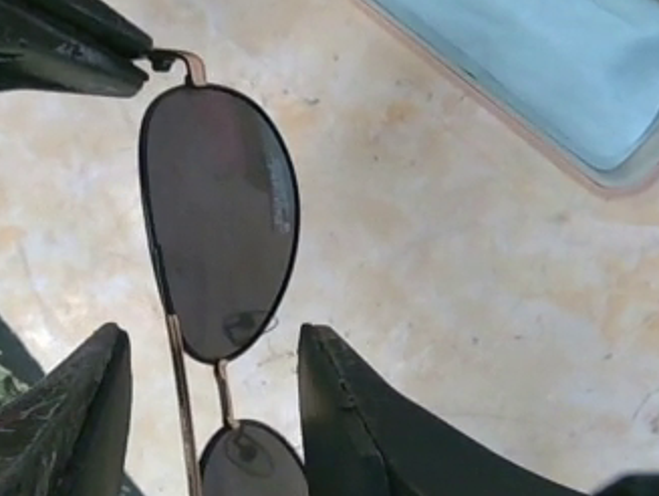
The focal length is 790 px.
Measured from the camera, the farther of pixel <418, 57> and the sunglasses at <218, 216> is pixel <418, 57>.
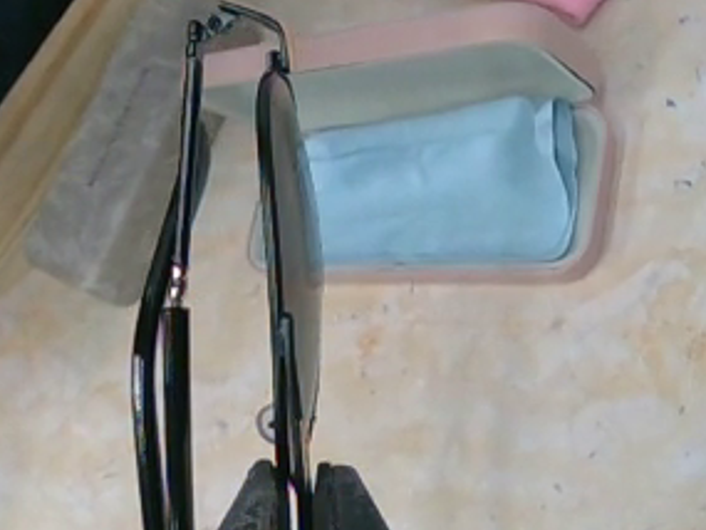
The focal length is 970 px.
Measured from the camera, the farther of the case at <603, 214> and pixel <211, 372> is pixel <211, 372>.
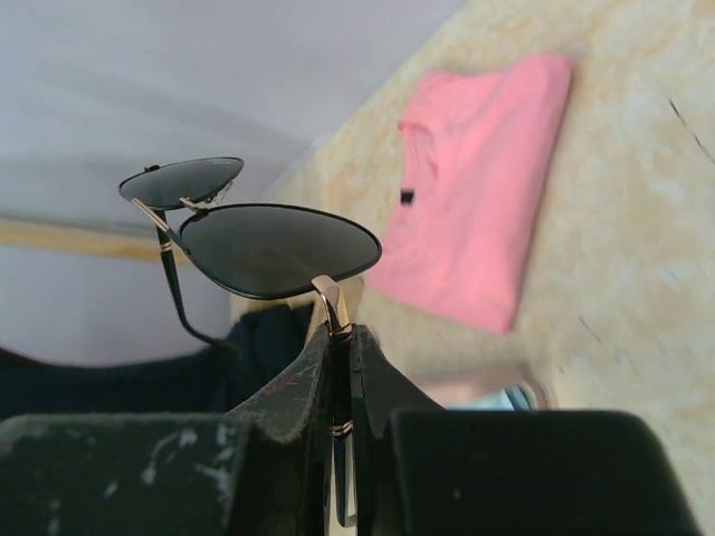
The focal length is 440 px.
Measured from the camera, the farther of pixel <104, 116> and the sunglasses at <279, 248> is pixel <104, 116>.
